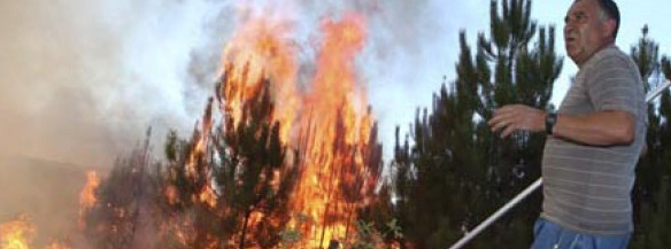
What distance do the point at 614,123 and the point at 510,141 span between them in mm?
8904

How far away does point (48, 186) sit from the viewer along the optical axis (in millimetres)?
22751

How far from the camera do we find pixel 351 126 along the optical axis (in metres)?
16.7

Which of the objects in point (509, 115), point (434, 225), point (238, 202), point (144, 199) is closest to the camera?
point (509, 115)

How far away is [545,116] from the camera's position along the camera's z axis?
2.85 m

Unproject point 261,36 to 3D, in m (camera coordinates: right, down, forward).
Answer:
(-1.54, -1.84, 18.21)

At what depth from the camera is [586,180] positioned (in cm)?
287

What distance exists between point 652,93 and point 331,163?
41.1 ft

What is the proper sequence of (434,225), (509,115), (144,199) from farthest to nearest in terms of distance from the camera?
(144,199) > (434,225) > (509,115)

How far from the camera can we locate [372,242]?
375 centimetres

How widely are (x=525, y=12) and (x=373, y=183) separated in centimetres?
457

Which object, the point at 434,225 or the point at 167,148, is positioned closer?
the point at 434,225

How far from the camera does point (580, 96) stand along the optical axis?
3.09 metres

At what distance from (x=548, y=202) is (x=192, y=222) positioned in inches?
500

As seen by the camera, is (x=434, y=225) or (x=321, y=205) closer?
(x=434, y=225)

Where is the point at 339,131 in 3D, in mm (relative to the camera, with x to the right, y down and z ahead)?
(80, 133, 16643)

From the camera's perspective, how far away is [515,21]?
1239 centimetres

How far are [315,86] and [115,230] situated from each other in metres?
6.12

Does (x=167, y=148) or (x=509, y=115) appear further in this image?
(x=167, y=148)

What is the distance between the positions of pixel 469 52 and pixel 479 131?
1.34 m

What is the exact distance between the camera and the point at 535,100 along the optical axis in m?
11.6

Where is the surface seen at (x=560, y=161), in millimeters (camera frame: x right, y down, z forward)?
(778, 127, 2965)

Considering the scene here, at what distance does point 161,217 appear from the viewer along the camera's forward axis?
16.5m
